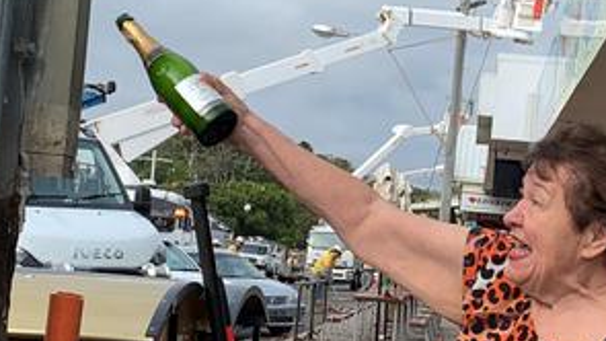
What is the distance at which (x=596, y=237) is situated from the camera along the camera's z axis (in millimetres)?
2619

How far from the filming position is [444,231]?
2.89 m

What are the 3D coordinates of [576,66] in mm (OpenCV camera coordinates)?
(2242, -850, 12061)

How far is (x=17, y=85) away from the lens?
2715 mm

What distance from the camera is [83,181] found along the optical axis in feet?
43.2

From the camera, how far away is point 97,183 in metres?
13.4

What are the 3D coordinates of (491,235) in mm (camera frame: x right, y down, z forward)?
(367, 126, 2839)

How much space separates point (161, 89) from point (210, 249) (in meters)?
0.81

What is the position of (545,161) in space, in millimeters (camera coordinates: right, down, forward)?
(445, -17, 2690)

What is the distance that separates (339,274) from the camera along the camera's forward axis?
57782 mm

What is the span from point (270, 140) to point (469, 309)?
1.80 feet

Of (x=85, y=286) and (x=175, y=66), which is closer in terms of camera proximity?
(x=175, y=66)

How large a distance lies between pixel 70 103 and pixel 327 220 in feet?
2.01

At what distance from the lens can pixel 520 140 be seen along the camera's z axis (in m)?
24.7

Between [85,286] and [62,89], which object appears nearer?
[62,89]

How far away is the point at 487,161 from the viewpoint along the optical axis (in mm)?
33327

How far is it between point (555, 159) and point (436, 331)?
2323 cm

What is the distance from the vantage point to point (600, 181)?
103 inches

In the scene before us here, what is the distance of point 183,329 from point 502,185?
89.0 ft

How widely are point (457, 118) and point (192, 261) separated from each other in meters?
14.8

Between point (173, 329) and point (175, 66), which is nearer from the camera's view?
point (175, 66)
